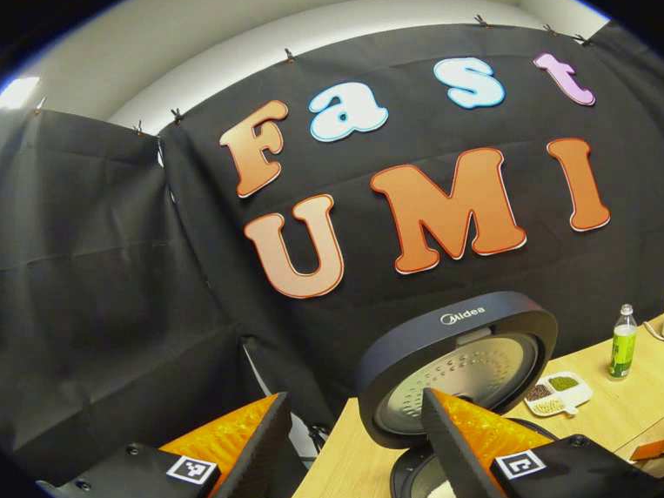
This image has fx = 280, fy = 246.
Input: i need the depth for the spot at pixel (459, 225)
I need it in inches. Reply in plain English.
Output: Relative to the camera, the spot at pixel (459, 225) sits at a depth of 25.3 inches.
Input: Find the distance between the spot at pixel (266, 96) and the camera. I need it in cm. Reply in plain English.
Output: In this image, the depth of the spot at pixel (266, 96) is roughly 83.0 centimeters.
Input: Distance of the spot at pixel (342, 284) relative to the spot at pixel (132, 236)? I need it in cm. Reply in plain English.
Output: Straight-line distance, the spot at pixel (132, 236) to the spot at pixel (342, 284): 69.2 centimeters.
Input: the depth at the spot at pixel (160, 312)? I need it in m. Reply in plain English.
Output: The estimated depth of the spot at pixel (160, 312) from the camera is 0.711 meters.
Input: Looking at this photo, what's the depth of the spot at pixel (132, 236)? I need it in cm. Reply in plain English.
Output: From where the picture was taken, the spot at pixel (132, 236) is about 71.8 centimeters away.
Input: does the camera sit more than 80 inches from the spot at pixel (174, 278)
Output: No
